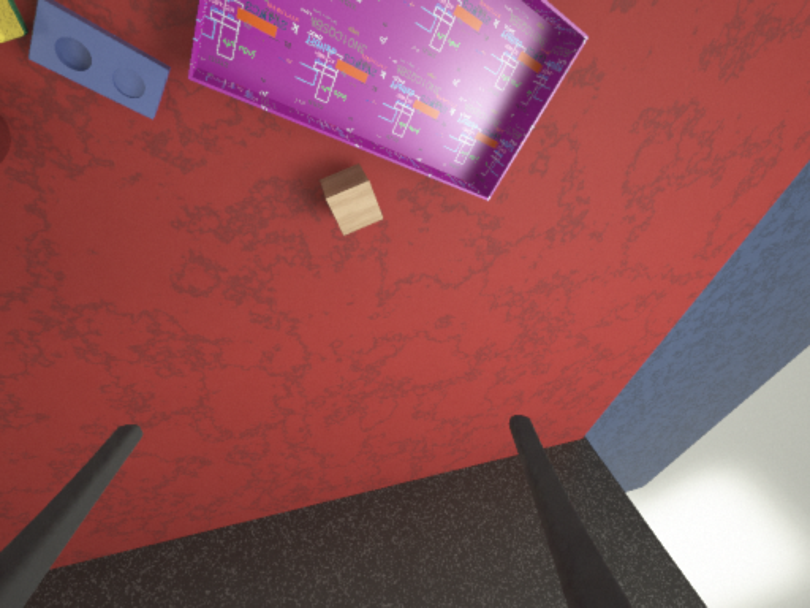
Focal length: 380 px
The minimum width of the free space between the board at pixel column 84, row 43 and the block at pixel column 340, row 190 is 0.119 m.
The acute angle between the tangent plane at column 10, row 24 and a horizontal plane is 90 degrees.
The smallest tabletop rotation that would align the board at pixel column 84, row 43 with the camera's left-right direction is 36 degrees.
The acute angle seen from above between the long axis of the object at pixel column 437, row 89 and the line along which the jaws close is 27 degrees.
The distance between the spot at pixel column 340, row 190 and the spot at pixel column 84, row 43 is 0.168 m.
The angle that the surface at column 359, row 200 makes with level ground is 0 degrees.
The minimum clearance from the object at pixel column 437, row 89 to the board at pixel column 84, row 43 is 0.013 m.
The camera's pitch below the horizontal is 45 degrees.
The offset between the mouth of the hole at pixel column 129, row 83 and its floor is 0.004 m.
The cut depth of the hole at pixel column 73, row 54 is 0.008 m.
